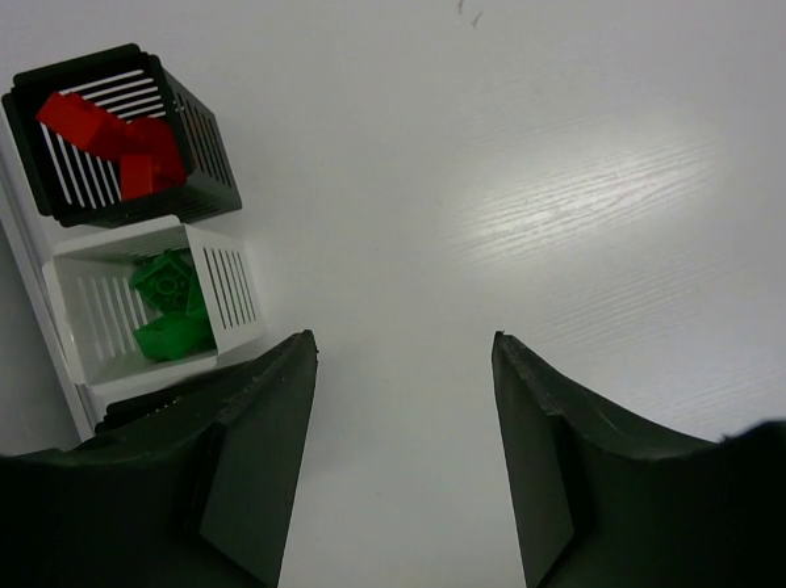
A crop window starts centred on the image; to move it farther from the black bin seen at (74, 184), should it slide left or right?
right

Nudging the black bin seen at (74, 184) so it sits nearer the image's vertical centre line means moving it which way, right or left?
right

